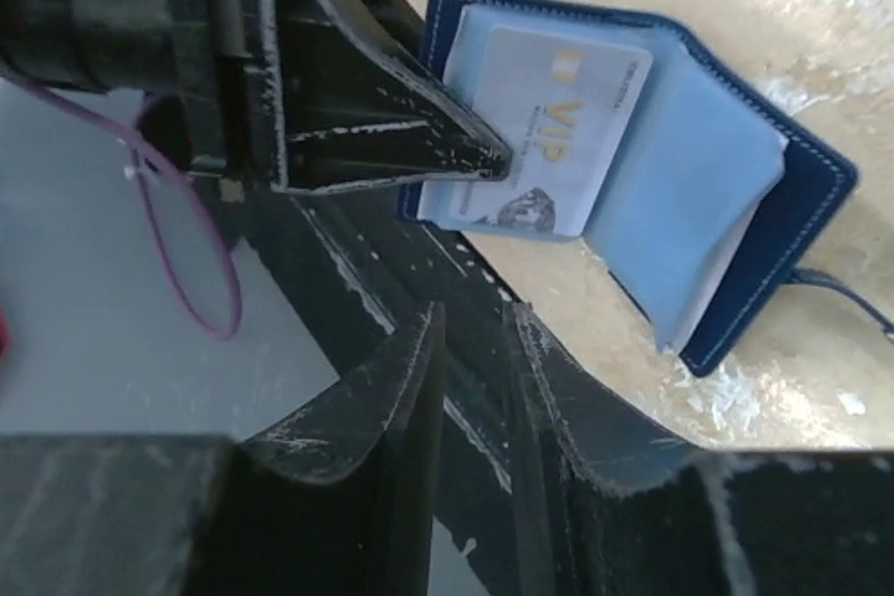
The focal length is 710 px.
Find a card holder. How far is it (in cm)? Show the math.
Position in the image: (705, 195)
Endpoints: (424, 50), (796, 260)
Size in pixels = √((796 − 424)² + (260 − 50)²) = 427 px
Real size ≈ 13.2 cm
Distance = focal length × real size / size in pixels = 710 × 13.2 / 427 = 21.9 cm
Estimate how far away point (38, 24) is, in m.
0.198
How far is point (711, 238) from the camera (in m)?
0.219
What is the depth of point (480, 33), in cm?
22.1
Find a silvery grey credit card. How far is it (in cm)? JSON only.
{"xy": [561, 121], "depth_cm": 24.3}
